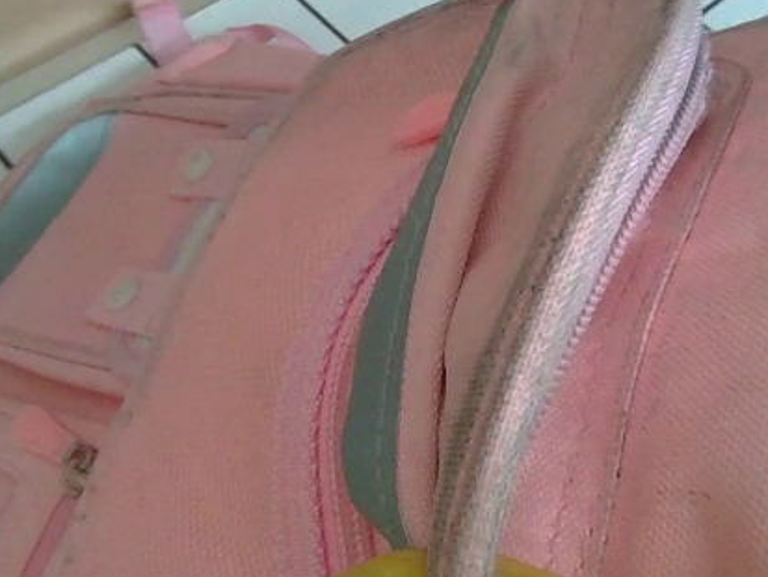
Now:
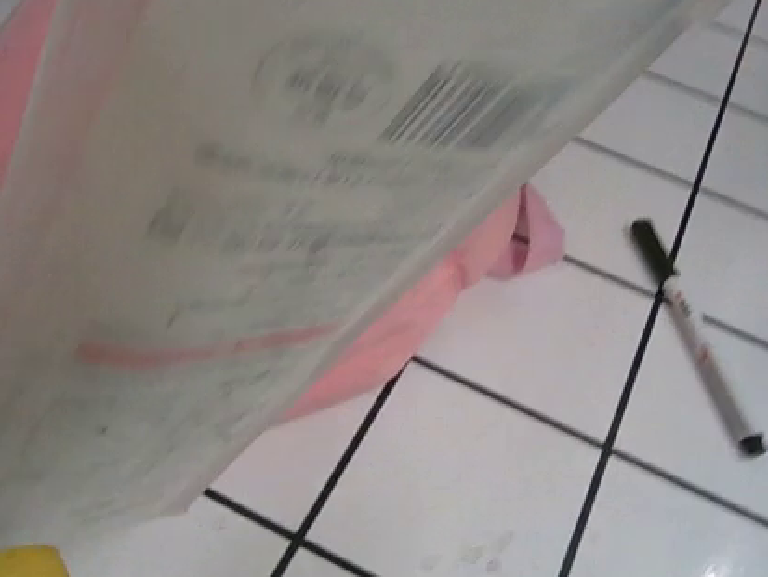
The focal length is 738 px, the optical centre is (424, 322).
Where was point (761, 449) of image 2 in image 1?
out of view
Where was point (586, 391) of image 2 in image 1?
out of view
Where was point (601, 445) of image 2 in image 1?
out of view
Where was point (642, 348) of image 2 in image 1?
out of view
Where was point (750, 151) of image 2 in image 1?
out of view
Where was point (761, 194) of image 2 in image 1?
out of view
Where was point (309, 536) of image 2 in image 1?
out of view
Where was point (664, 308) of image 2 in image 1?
out of view
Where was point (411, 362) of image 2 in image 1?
out of view
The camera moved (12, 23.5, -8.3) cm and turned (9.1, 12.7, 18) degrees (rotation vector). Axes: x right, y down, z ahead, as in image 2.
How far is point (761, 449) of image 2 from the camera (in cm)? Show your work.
Same point in image 1: out of view, so can't triangulate
Depth ≈ 33.6 cm
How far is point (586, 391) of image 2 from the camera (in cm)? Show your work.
Same point in image 1: out of view, so can't triangulate
Depth ≈ 34.7 cm
